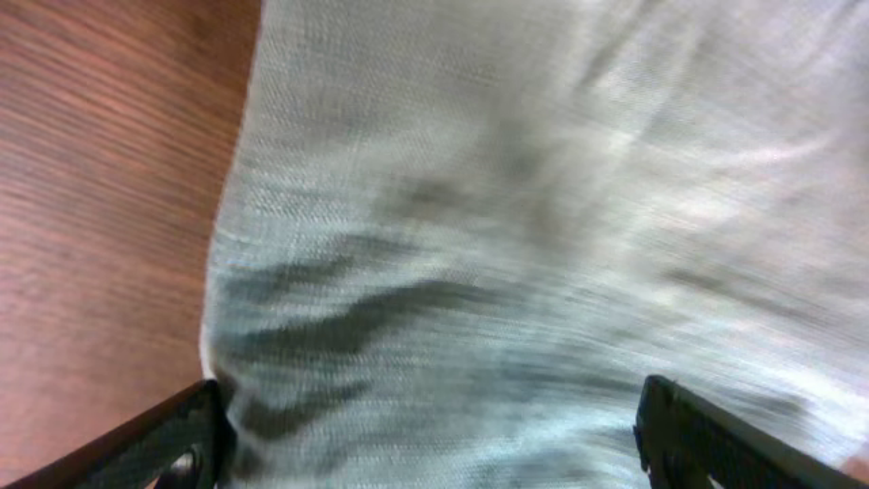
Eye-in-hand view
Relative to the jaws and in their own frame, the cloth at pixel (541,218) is 3.1 centimetres right, 2.4 centimetres up and 4.6 centimetres forward.
